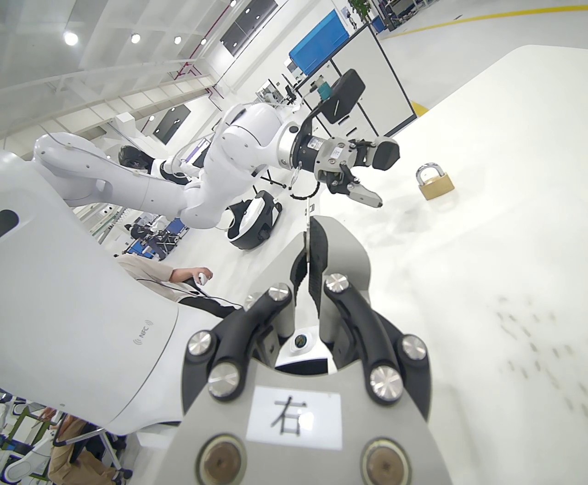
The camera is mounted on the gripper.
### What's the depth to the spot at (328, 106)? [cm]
approximately 26.9 cm

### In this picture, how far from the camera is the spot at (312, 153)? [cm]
approximately 34.3 cm

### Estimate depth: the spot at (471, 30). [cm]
approximately 233.5 cm

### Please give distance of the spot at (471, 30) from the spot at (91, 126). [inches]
approximately 218.3 in

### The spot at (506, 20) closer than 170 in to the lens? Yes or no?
yes

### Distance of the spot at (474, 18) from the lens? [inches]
approximately 97.3 in

